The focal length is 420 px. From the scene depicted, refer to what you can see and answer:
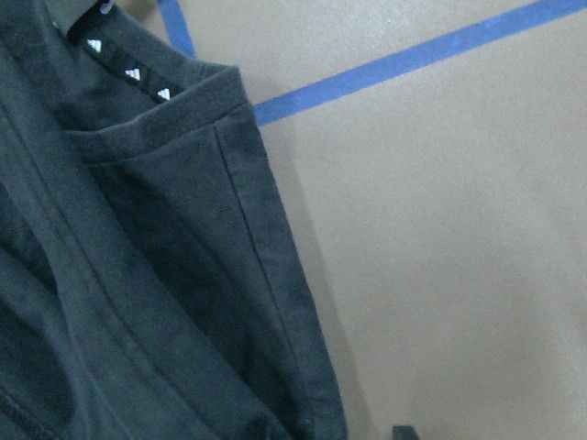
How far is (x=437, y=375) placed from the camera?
15.6 centimetres

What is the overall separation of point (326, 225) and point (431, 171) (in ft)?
0.152

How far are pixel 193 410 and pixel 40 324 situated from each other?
76 mm

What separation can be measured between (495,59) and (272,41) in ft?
0.302

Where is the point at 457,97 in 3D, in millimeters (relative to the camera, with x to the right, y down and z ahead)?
(65, -49, 170)

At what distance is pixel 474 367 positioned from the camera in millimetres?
154

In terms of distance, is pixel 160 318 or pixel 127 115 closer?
pixel 160 318

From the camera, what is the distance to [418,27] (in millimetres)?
176

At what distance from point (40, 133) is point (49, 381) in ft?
0.326

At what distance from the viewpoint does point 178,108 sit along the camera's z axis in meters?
0.167

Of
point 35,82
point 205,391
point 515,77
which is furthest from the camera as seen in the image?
point 35,82

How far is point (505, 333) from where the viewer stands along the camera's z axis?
0.508 feet

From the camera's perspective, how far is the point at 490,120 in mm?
167

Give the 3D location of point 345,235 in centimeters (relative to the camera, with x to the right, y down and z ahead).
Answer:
(2.0, 0.7, 16.7)

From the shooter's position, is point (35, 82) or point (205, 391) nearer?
point (205, 391)

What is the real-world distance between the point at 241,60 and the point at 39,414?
164mm

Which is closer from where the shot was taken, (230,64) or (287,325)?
(287,325)

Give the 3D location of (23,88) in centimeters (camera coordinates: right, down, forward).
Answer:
(-11.8, -5.7, 18.4)

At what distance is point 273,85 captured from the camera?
7.14 inches

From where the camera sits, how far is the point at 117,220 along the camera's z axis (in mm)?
169

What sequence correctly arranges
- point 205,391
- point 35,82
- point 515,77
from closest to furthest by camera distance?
point 205,391 < point 515,77 < point 35,82

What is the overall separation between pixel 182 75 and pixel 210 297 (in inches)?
3.67

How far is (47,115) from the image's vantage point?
179mm
